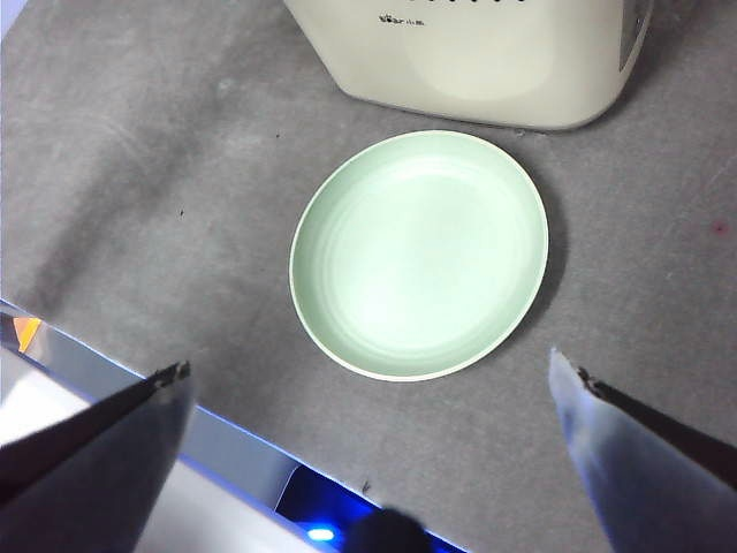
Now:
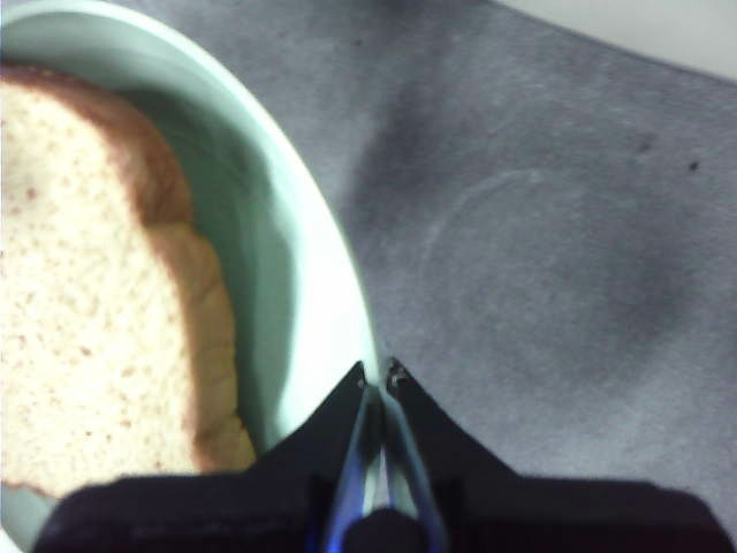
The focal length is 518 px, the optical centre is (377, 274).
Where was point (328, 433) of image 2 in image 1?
on the gripper
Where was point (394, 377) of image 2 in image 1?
on the gripper
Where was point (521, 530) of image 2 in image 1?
on the gripper
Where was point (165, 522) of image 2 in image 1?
on the gripper
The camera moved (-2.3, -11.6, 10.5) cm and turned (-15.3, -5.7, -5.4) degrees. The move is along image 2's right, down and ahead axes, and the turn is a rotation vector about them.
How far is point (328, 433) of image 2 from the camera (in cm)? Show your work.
Match in image 1: it moves with the camera, so can't triangulate
Depth ≈ 9.2 cm
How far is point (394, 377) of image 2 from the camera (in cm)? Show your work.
Match in image 1: it moves with the camera, so can't triangulate
Depth ≈ 11.8 cm
